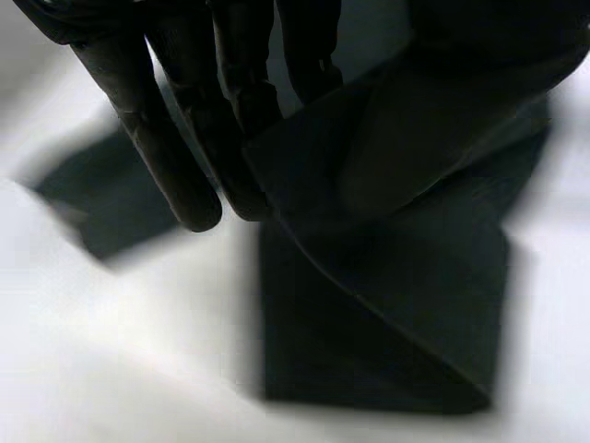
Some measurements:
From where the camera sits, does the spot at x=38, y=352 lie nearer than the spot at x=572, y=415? no
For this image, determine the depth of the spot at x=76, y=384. Approximately 10.0 inches.
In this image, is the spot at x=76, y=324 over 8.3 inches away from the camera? yes
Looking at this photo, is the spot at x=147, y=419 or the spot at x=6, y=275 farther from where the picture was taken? The spot at x=6, y=275, by depth.
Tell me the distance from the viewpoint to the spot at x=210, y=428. That's 9.1 inches.
